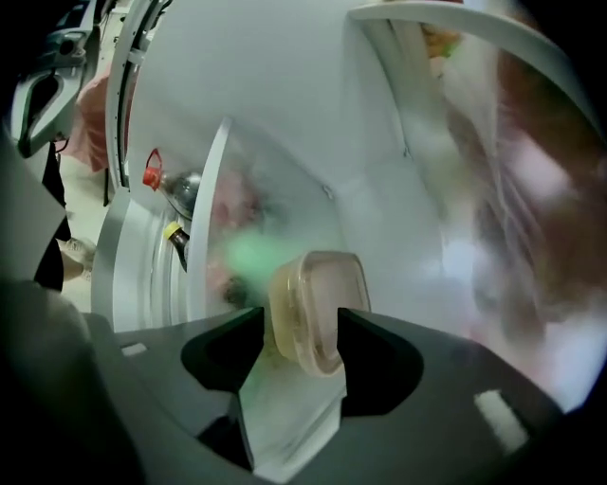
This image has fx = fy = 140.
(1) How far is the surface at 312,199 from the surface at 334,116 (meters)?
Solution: 0.147 meters
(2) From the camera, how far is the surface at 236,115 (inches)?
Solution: 5.8 inches
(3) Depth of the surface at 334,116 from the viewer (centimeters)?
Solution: 16.6 centimeters
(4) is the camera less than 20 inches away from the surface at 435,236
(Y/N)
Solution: Y
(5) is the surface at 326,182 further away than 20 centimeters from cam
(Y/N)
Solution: Y
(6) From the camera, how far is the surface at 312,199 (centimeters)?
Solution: 27.0 centimeters
